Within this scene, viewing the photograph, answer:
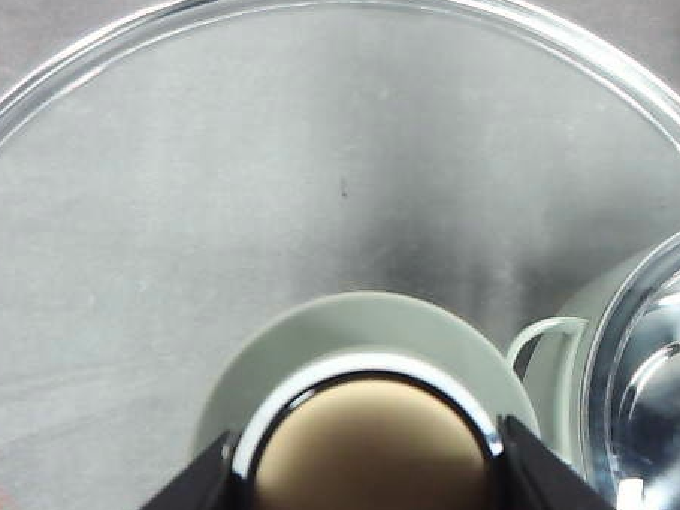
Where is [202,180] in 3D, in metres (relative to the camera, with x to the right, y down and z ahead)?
(-0.102, -0.055, 0.513)

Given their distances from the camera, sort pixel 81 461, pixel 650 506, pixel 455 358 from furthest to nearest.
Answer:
pixel 81 461 → pixel 650 506 → pixel 455 358

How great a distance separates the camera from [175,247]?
0.497 metres

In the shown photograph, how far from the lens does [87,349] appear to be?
474mm

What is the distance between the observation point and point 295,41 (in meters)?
0.550

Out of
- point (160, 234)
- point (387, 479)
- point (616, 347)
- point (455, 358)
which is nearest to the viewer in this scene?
point (387, 479)

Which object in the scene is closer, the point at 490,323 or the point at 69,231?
the point at 490,323

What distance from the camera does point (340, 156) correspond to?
1.697 ft

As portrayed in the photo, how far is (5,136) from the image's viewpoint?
170mm

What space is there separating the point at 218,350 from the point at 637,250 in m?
0.308

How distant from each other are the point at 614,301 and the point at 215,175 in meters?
0.306

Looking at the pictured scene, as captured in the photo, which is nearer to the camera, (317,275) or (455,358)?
(455,358)

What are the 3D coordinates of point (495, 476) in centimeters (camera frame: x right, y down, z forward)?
(2.4, 3.4, 10.3)

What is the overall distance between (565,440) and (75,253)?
357mm

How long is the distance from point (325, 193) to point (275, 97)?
3.51 inches

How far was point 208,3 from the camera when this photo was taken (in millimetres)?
174

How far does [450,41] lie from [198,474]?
0.501 meters

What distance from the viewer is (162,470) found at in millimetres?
446

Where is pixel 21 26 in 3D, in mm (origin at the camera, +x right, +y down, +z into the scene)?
(-249, -179, 559)

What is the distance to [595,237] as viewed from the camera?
49.0 cm

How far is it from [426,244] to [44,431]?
287mm

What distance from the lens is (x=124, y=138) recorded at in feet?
1.724

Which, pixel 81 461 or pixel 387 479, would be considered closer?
pixel 387 479
